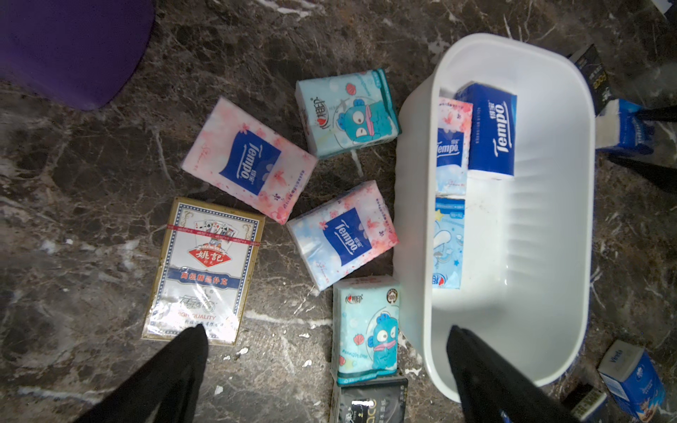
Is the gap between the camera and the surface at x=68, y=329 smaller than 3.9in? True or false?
false

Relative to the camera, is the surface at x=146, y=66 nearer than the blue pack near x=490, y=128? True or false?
true

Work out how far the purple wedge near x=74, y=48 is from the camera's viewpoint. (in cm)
Roughly 12.2cm from the viewpoint.

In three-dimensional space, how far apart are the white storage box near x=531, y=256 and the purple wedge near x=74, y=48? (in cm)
Around 37.2cm.

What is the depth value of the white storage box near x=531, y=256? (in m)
Close to 0.237m.

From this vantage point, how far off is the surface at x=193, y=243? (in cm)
Around 15.8cm.

